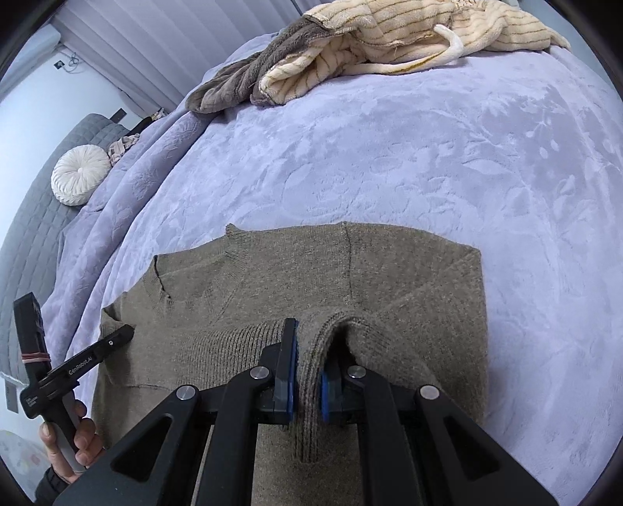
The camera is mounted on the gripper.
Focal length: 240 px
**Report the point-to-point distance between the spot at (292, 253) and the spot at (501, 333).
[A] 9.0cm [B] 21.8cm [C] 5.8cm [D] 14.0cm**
D

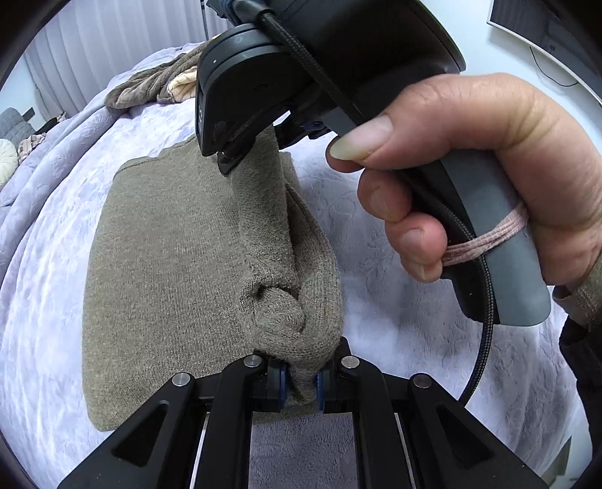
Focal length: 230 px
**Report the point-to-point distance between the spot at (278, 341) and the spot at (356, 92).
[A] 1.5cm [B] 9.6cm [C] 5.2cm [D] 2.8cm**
B

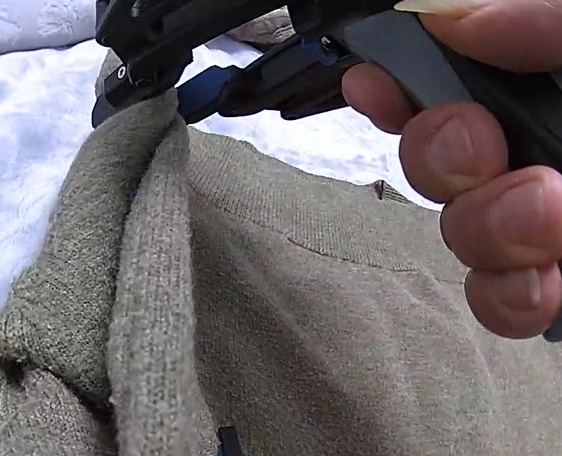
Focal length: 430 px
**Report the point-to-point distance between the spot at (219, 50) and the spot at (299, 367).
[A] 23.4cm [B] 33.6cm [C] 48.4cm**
C

